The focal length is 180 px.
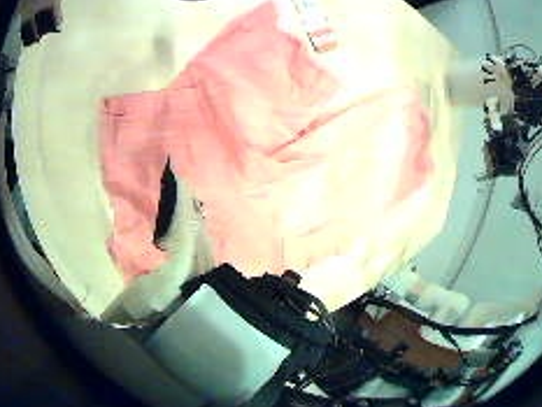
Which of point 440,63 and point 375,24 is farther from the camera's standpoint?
point 440,63

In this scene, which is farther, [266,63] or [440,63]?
[440,63]

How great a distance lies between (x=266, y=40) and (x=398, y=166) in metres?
0.34

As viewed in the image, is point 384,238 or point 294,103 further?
point 384,238

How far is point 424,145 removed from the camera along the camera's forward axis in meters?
0.31

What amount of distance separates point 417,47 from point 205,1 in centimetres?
42.7

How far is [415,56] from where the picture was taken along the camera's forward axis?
7.62 inches

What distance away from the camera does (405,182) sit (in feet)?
1.08

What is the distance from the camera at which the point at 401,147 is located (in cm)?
27.9

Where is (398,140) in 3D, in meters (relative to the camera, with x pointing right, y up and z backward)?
(0.246, 0.103, -0.269)

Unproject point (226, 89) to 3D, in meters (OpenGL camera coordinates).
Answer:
(-0.049, 0.105, -0.148)

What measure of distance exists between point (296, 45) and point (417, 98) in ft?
1.03

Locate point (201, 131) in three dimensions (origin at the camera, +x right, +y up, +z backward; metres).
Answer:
(-0.067, 0.061, -0.153)

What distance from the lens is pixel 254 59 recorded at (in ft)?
0.45

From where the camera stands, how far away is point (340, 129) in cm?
19.4

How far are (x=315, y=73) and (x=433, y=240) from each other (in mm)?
1524

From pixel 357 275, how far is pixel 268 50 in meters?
0.48

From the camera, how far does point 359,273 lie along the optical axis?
1.332 feet

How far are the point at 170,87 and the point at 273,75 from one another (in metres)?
0.11

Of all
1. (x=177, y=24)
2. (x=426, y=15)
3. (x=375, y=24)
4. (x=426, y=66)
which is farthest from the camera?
(x=426, y=15)

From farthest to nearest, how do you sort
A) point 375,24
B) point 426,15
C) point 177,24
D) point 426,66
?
point 426,15
point 426,66
point 375,24
point 177,24

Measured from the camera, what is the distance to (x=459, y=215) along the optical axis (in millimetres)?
792

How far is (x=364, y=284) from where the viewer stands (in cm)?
44.9
